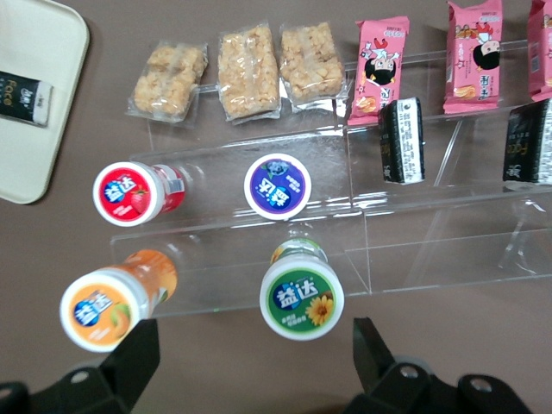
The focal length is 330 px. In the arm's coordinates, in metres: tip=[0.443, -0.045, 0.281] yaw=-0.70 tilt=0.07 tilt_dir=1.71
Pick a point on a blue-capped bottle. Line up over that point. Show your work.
Blue-capped bottle: pixel (278, 185)
Going straight down, the gripper lands at: (270, 282)
Gap right in the picture ≈ 0.002 m
Gap up in the picture ≈ 0.061 m
Picture right, in the arm's axes = (cos(yaw), sin(yaw)) = (cos(-0.70), sin(-0.70)) = (0.765, -0.644)
Picture up, in the arm's axes = (-sin(yaw), cos(yaw)) = (0.644, 0.765)
Move = gap right × picture right + gap up × picture up = 0.002 × (0.765, -0.644) + 0.061 × (0.644, 0.765) = (0.041, 0.045) m
Goal = tip + move = (0.443, -0.045) + (0.041, 0.045) = (0.484, 0.000) m
Distance to move = √(0.041² + 0.045²) = 0.061 m
Lined up before the move (within 0.02 m)? 0.061 ≥ 0.02, so no
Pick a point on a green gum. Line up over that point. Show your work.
Green gum: pixel (302, 300)
Going straight down, the gripper lands at: (270, 282)
Gap right in the picture ≈ 0.020 m
Gap up in the picture ≈ -0.012 m
Picture right, in the arm's axes = (cos(yaw), sin(yaw)) = (cos(-0.70), sin(-0.70)) = (0.765, -0.644)
Picture up, in the arm's axes = (-sin(yaw), cos(yaw)) = (0.644, 0.765)
Move = gap right × picture right + gap up × picture up = 0.020 × (0.765, -0.644) + (-0.012) × (0.644, 0.765) = (0.008, -0.022) m
Goal = tip + move = (0.443, -0.045) + (0.008, -0.022) = (0.451, -0.067) m
Distance to move = √(0.008² + (-0.022)²) = 0.023 m
Lined up before the move (within 0.02 m)? 0.023 ≥ 0.02, so no
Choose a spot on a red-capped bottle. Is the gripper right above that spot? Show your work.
Red-capped bottle: pixel (129, 192)
Going straight down, the gripper lands at: (270, 282)
Gap right in the picture ≈ -0.121 m
Gap up in the picture ≈ 0.059 m
Picture right, in the arm's axes = (cos(yaw), sin(yaw)) = (cos(-0.70), sin(-0.70)) = (0.765, -0.644)
Picture up, in the arm's axes = (-sin(yaw), cos(yaw)) = (0.644, 0.765)
Move = gap right × picture right + gap up × picture up = -0.121 × (0.765, -0.644) + 0.059 × (0.644, 0.765) = (-0.055, 0.123) m
Goal = tip + move = (0.443, -0.045) + (-0.055, 0.123) = (0.388, 0.078) m
Distance to move = √((-0.055)² + 0.123²) = 0.135 m
Lined up (within 0.02 m)? 0.135 ≥ 0.02, so no
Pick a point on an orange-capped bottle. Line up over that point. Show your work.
Orange-capped bottle: pixel (101, 307)
Going straight down, the gripper lands at: (270, 282)
Gap right in the picture ≈ -0.113 m
Gap up in the picture ≈ -0.016 m
Picture right, in the arm's axes = (cos(yaw), sin(yaw)) = (cos(-0.70), sin(-0.70)) = (0.765, -0.644)
Picture up, in the arm's axes = (-sin(yaw), cos(yaw)) = (0.644, 0.765)
Move = gap right × picture right + gap up × picture up = -0.113 × (0.765, -0.644) + (-0.016) × (0.644, 0.765) = (-0.097, 0.061) m
Goal = tip + move = (0.443, -0.045) + (-0.097, 0.061) = (0.346, 0.016) m
Distance to move = √((-0.097)² + 0.061²) = 0.115 m
Lined up before the move (within 0.02 m)? 0.115 ≥ 0.02, so no
